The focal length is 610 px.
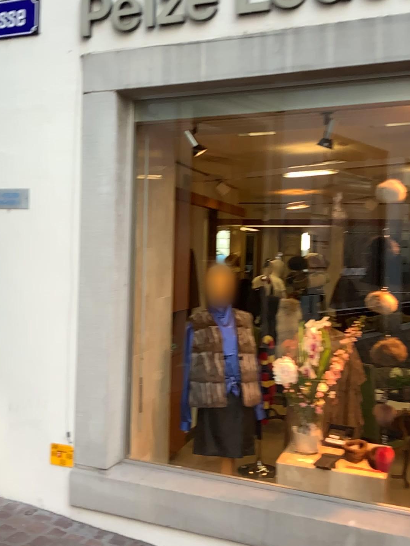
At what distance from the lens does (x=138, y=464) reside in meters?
3.12

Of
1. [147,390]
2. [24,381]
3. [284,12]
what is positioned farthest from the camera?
[147,390]

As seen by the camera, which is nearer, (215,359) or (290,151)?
(215,359)

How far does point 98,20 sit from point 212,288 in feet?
5.19

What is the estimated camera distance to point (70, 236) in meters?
3.10

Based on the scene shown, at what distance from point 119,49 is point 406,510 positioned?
8.16 feet

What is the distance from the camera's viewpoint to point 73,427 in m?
3.09

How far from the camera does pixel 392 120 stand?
3.49 m

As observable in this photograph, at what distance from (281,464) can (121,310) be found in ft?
3.76

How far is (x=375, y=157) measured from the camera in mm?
4508

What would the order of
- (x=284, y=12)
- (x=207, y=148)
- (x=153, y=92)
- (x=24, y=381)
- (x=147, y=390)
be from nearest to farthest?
(x=284, y=12)
(x=153, y=92)
(x=24, y=381)
(x=147, y=390)
(x=207, y=148)

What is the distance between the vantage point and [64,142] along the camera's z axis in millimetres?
3110

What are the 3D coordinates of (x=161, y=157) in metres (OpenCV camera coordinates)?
(-0.26, -0.69, 3.61)

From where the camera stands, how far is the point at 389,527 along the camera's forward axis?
2488 mm

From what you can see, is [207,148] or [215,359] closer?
[215,359]

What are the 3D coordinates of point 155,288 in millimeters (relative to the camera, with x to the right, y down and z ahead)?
(-283, 87, 3496)

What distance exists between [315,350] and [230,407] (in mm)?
583

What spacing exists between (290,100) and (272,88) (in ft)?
0.37

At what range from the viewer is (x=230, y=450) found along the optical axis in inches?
137

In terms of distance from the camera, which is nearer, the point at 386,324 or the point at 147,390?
the point at 386,324

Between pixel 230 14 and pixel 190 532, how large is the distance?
7.85 feet

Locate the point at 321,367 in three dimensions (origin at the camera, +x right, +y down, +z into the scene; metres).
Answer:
(0.65, 0.53, 3.39)

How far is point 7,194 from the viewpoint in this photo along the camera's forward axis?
323cm
